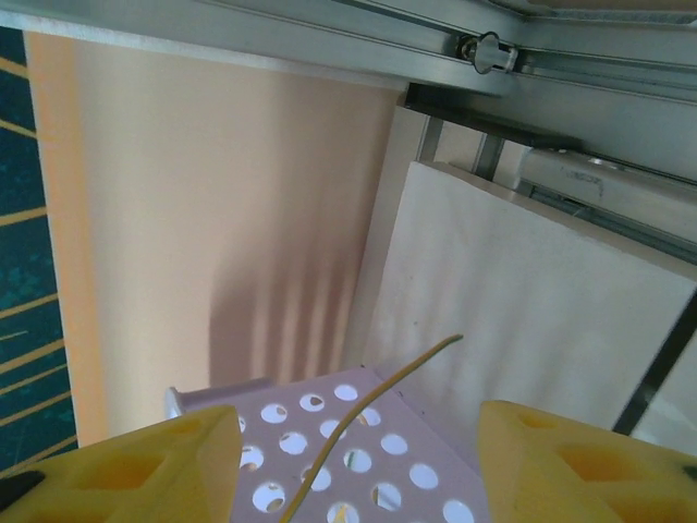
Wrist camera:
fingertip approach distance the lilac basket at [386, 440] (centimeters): 3.6
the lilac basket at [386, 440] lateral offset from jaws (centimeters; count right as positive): +1.1
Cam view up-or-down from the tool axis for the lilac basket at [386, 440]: down
